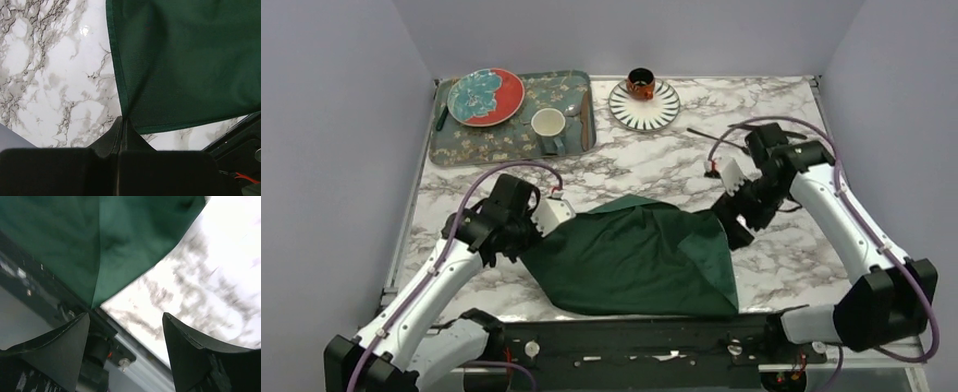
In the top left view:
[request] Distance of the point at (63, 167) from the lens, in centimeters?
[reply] About 3.2 cm.
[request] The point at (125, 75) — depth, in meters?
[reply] 0.228 m, roughly.
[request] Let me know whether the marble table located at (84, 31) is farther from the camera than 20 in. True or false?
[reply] false
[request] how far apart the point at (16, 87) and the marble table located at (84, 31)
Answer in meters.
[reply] About 0.193 m apart.
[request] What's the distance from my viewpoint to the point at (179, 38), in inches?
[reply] The point at (179, 38) sits about 7.8 in away.
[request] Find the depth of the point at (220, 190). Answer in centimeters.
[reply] 2.9 cm, roughly.
